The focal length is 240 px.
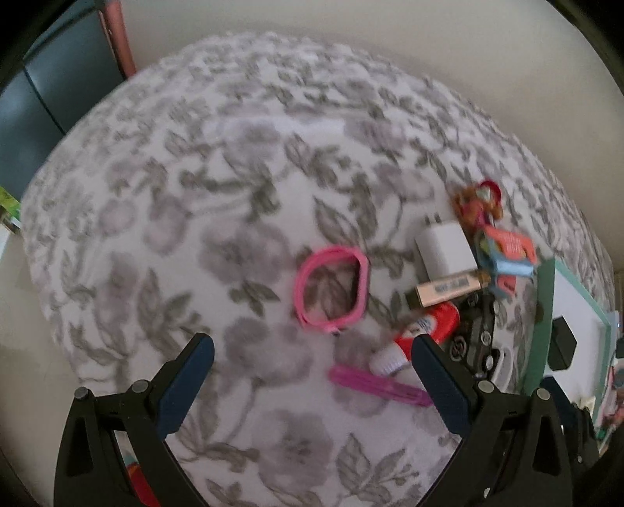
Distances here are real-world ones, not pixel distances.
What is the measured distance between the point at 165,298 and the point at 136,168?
0.168m

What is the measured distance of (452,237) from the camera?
6.59 inches

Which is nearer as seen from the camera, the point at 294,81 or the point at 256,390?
the point at 256,390

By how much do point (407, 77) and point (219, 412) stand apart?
1.717 feet

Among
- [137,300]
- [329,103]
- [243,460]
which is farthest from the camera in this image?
[329,103]

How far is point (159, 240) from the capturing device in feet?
0.588

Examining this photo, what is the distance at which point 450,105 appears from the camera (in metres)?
0.279

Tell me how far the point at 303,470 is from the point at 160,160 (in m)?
0.321

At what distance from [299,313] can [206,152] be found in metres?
0.190

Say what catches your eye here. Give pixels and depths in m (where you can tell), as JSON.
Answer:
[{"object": "floral cloth", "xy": [233, 176], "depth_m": 0.202}, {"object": "pink band", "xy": [331, 288]}]

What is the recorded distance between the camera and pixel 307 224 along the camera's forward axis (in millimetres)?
190

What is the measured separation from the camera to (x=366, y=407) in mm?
148

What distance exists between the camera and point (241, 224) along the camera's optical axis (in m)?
0.187

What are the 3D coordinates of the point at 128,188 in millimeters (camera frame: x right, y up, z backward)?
(-200, 88, -196)

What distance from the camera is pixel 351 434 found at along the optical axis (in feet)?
0.464

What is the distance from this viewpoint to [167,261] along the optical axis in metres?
0.174

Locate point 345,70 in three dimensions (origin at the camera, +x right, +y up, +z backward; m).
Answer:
(0.056, 0.322, -0.289)

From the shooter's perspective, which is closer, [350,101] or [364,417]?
[364,417]
